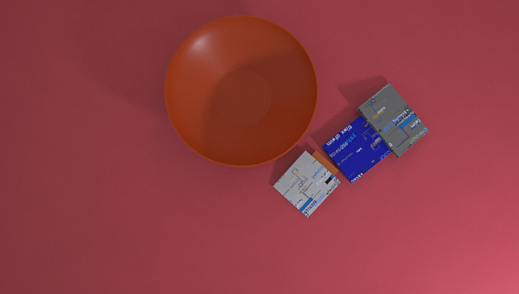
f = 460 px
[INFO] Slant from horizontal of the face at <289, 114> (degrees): 37 deg
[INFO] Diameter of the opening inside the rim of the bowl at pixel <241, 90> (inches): 9.3 in
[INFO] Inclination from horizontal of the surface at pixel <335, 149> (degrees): 0 deg
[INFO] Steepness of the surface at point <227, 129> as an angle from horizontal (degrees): 33 deg
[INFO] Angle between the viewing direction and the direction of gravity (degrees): 5 deg
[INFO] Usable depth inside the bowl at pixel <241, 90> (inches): 2.3 in
